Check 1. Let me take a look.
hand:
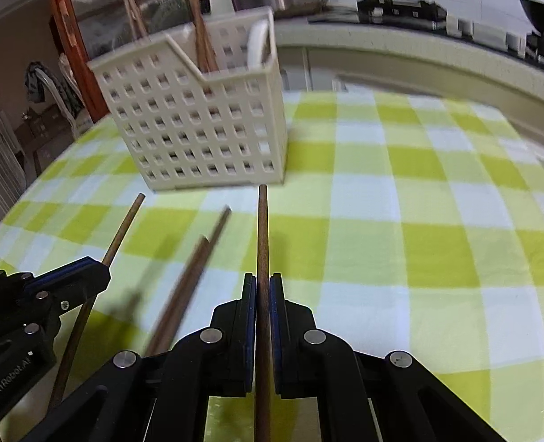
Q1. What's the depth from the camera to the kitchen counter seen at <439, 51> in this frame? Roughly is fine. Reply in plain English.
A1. By my estimate, the kitchen counter seen at <439, 51> is 319 millimeters from the camera.

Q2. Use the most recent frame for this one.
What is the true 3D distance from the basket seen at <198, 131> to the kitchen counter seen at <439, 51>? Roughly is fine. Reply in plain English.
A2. As the crow flies, the basket seen at <198, 131> to the kitchen counter seen at <439, 51> is 400 millimeters.

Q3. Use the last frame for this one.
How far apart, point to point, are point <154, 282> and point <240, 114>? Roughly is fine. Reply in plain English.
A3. The Euclidean distance from point <154, 282> to point <240, 114> measures 143 millimeters.

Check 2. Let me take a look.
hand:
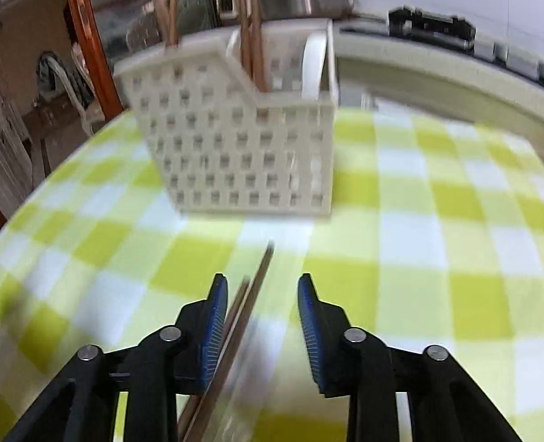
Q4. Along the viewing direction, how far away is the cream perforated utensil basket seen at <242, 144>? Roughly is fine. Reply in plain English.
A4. Looking through the camera, the cream perforated utensil basket seen at <242, 144> is about 186 millimeters away.

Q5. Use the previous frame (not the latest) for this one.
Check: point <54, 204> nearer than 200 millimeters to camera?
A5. no

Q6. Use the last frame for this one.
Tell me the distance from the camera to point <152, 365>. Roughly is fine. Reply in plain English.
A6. In camera coordinates, point <152, 365> has a depth of 61 millimeters.

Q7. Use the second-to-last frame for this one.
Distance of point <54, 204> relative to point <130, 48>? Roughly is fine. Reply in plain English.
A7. Between point <130, 48> and point <54, 204>, the distance is 269 millimeters.

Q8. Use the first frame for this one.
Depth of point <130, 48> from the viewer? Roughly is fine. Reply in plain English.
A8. The camera sees point <130, 48> at a depth of 156 millimeters.

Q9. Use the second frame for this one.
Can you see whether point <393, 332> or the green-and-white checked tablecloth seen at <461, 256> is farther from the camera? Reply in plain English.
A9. Comparing the green-and-white checked tablecloth seen at <461, 256> and point <393, 332>, the more distant object is the green-and-white checked tablecloth seen at <461, 256>.

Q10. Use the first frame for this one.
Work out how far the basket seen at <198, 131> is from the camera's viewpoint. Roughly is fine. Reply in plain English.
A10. The photo places the basket seen at <198, 131> at a depth of 213 millimeters.

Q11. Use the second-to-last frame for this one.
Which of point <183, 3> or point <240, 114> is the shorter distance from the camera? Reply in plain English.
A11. Of point <240, 114> and point <183, 3>, the one nearer the lens is point <240, 114>.

